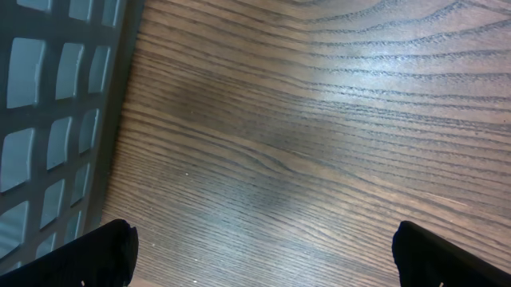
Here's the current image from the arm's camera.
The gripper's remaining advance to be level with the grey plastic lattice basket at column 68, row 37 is 4.5 centimeters.
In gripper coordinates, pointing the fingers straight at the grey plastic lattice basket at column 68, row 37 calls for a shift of 7.8 centimeters to the left and 6.5 centimeters up.
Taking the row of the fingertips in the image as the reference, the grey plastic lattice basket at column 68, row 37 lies above it.
